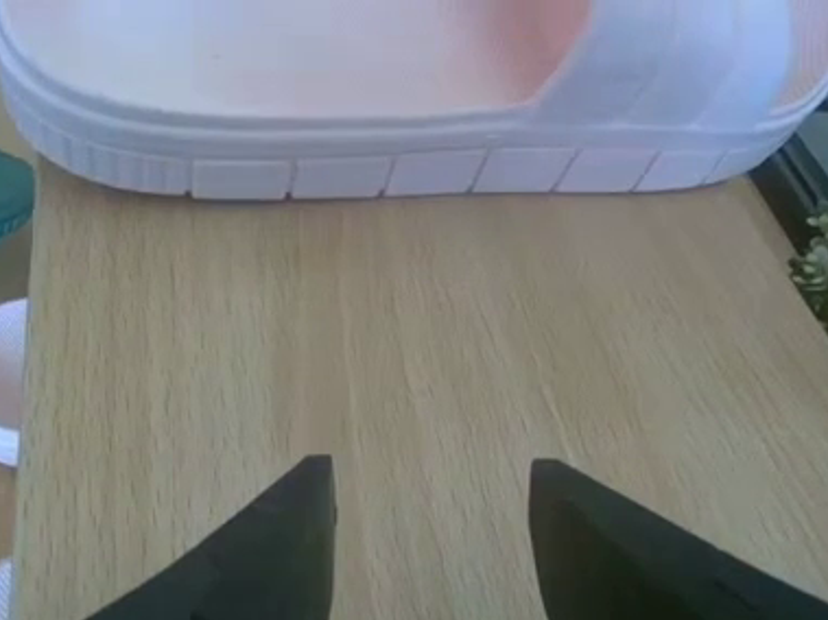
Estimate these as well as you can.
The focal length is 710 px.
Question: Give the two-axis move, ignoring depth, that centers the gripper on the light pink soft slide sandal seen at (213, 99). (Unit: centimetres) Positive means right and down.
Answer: [-4.5, -6.2]

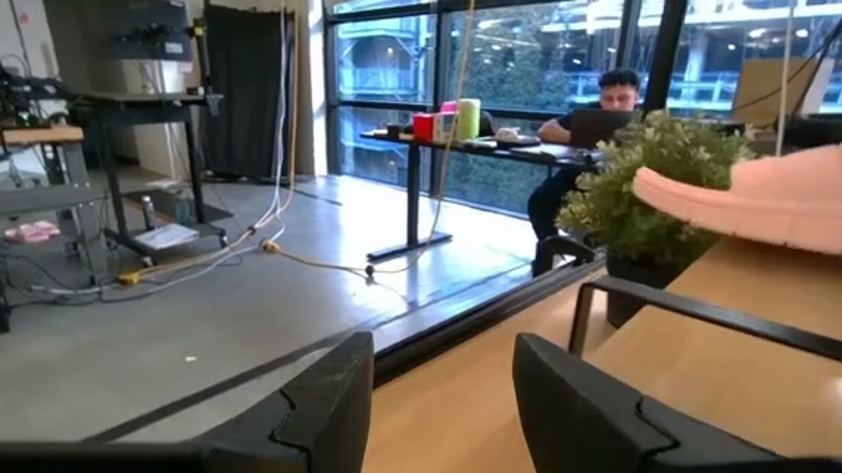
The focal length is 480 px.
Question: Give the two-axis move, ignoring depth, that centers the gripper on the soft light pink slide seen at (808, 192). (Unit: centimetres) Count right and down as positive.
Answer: [23.9, -0.1]

